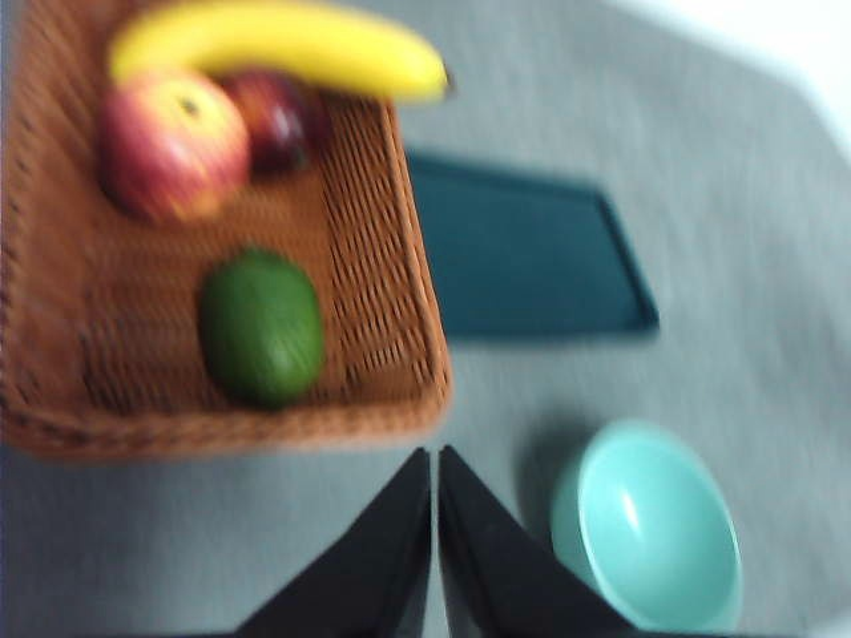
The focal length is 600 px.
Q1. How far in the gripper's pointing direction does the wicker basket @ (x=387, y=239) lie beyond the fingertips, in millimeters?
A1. 239 millimeters

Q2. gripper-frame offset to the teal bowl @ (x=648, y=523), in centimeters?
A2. 13.9 centimeters right, 19.4 centimeters down and 22.2 centimeters forward

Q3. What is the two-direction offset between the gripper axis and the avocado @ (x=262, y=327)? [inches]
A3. 3.1 inches left and 1.1 inches down

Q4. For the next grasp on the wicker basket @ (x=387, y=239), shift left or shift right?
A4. left

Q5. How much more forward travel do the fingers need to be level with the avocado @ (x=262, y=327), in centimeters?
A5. 15.0 centimeters

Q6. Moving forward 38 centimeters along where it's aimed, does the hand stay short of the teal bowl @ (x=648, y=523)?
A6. no

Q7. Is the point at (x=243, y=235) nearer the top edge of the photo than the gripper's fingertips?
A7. yes

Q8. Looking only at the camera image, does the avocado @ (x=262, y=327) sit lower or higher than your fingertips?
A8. higher

